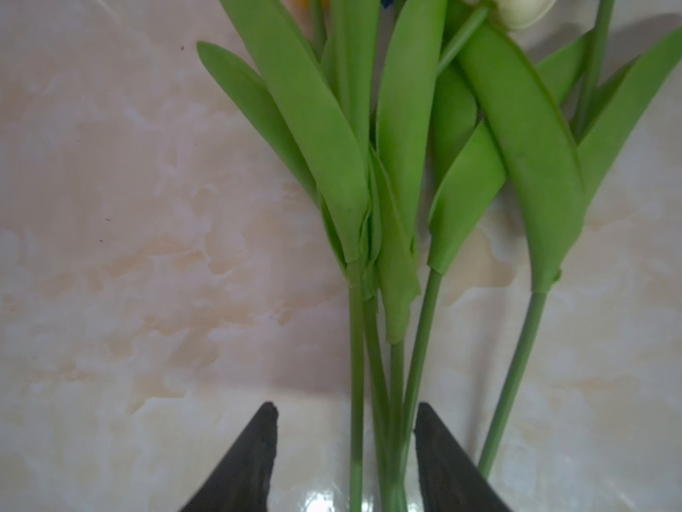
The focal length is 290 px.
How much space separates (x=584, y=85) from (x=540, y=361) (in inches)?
3.87

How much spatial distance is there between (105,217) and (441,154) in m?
0.155

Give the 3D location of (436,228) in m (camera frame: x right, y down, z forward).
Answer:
(0.035, -0.009, 0.106)

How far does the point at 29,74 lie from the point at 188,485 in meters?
0.205

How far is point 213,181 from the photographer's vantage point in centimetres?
13.3

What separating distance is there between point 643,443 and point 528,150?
0.115 metres

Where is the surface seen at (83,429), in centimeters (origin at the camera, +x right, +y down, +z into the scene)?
(-11.9, 7.5, 13.3)

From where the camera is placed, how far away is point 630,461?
0.110 m

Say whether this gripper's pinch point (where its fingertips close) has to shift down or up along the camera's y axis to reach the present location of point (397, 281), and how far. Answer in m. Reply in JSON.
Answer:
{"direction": "up", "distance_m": 0.043}

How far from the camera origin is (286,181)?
0.129 m

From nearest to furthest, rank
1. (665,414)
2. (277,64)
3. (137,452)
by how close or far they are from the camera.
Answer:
1. (277,64)
2. (665,414)
3. (137,452)

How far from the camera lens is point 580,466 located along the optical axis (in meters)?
0.111

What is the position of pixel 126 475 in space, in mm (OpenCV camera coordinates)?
(-97, 93, 130)

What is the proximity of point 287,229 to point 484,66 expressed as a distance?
0.093 meters

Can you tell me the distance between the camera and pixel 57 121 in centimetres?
14.4

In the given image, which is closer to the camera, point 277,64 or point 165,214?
point 277,64

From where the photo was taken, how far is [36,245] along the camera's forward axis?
0.463ft

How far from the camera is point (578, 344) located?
0.113 metres

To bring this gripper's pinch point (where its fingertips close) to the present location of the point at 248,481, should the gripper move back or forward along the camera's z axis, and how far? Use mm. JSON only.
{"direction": "back", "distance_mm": 26}

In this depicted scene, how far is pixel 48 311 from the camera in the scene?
139mm

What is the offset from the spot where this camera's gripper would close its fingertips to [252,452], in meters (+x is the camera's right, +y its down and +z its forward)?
(-0.022, -0.005, -0.022)

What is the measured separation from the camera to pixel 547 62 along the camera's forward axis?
0.355 ft

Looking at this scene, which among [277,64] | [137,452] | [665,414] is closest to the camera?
[277,64]

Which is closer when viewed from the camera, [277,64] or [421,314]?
[277,64]

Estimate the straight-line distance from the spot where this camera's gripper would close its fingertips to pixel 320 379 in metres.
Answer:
0.030

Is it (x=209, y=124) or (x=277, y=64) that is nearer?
(x=277, y=64)

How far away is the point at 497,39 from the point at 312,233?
0.303 feet
